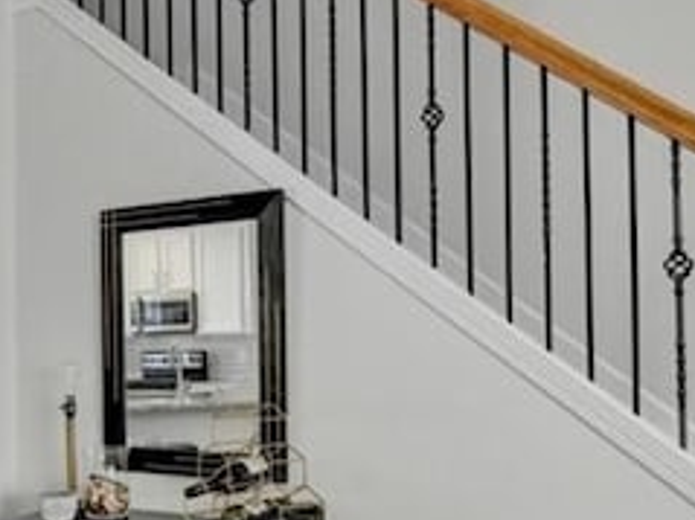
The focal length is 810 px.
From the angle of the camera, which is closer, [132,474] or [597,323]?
[132,474]

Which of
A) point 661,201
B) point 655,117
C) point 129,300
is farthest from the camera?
point 661,201

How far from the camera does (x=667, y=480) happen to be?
2.04 meters

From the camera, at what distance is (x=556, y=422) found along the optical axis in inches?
83.1

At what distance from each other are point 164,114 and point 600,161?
1490 mm

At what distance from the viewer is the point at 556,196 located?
3.09 meters

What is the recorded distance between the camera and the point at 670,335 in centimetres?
300

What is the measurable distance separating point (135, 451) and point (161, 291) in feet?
1.70

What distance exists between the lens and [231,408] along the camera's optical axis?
2.36 metres

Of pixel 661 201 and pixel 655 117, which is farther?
pixel 661 201

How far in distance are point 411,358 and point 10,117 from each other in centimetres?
157

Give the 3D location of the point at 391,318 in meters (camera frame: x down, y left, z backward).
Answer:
(0.16, -0.09, -2.24)

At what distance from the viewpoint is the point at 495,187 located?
3.16 meters

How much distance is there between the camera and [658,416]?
2.93 meters

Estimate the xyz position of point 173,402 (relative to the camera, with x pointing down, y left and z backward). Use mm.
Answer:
(442, 541, -2428)

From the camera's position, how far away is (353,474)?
7.35ft

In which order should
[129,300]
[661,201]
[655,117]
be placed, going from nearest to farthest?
[655,117], [129,300], [661,201]

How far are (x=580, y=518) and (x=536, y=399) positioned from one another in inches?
11.6

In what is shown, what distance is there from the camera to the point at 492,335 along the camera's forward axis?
7.09ft

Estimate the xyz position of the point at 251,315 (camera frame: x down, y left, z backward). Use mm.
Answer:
(162, 286, -2335)

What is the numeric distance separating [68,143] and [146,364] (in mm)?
785

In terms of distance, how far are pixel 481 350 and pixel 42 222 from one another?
1445 millimetres
